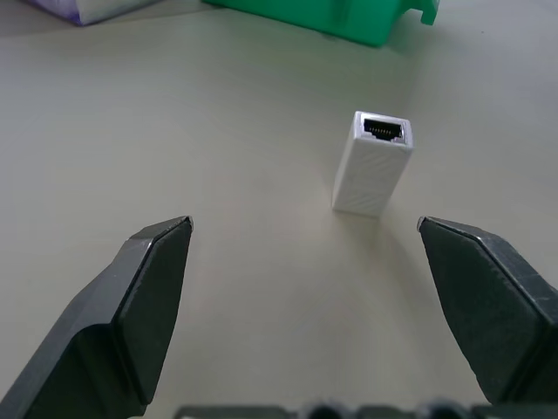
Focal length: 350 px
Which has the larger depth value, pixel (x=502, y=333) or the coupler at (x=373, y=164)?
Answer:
the coupler at (x=373, y=164)
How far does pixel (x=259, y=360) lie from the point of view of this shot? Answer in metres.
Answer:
0.096m
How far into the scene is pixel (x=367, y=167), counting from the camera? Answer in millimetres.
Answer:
123mm
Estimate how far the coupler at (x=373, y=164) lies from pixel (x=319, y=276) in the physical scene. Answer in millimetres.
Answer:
44mm
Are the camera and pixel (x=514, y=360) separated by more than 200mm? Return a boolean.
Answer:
false
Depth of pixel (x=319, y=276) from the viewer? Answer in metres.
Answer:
0.118m
